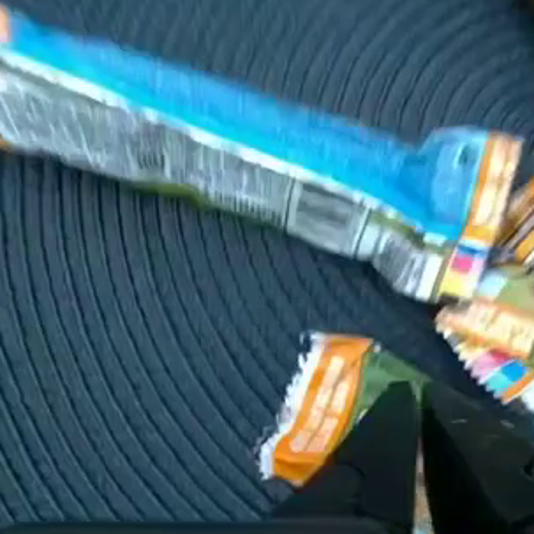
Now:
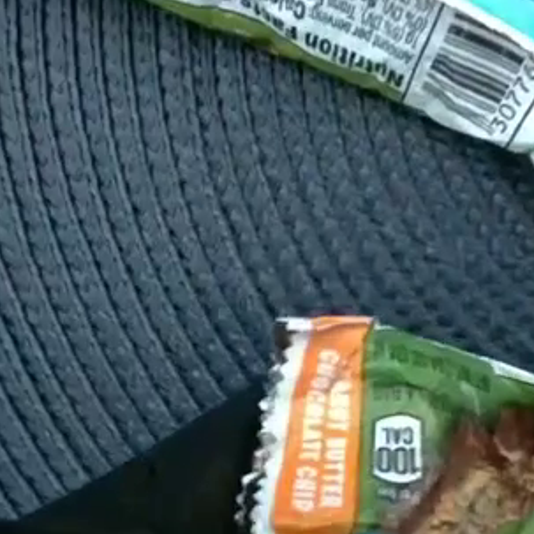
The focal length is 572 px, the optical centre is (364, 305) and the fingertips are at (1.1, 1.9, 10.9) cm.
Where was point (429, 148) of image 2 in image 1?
[310, 260]
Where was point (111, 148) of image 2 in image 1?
[87, 275]
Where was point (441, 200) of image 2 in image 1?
[323, 294]
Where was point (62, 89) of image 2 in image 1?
[52, 237]
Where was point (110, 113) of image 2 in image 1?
[85, 251]
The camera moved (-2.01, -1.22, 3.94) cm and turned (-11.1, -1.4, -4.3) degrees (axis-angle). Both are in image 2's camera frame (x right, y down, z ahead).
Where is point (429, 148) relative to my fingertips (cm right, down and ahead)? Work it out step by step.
Same point in image 1: (310, 260)
Lens distortion: small
Without the rotation = (310, 260) rotated by (11.1, 1.4, 4.3) degrees = (330, 142)
Parallax in x = 330 − 429 = -99 px
Pixels from centre = 330 − 364 = -34 px
Depth = (focal length × move right − pixels from centre × move ahead) ÷ parallax = (572 × (-2.01) − (-34) × 3.94) ÷ (-99) = (-1149.72 − (-133.96)) ÷ (-99) = -1015.76 ÷ (-99) = 10.3 cm
Right of the camera = (x − centre x) × depth ÷ focal length = (429 − 364) × 10.3 ÷ 572 = 1.2 cm
Down from the camera = (y − centre y) × depth ÷ focal length = (148 − 305) × 10.3 ÷ 572 = -2.8 cm
From the fingertips = (right, down, depth) − fingertips = (1.2, -2.8, 10.3) − (1.1, 1.9, 10.9) = (0.1, -4.7, -0.6) cm
Would closing now pinch that exact spot? no
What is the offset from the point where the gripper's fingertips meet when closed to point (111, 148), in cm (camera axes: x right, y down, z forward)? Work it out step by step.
Same point in image 1: (87, 275)
Lens distortion: small, but there's too little parallax to triangulate reliably
Estimated depth ≈ 9.8 cm
Right of the camera = (x − centre x) × depth ÷ focal length = (111 − 364) × 9.8 ÷ 572 = -4.3 cm
Down from the camera = (y − centre y) × depth ÷ focal length = (148 − 305) × 9.8 ÷ 572 = -2.7 cm
From the fingertips = (right, down, depth) − fingertips = (-4.3, -2.7, 9.8) − (1.1, 1.9, 10.9) = (-5.4, -4.6, -1.1) cm
Would closing now pinch that exact spot? no
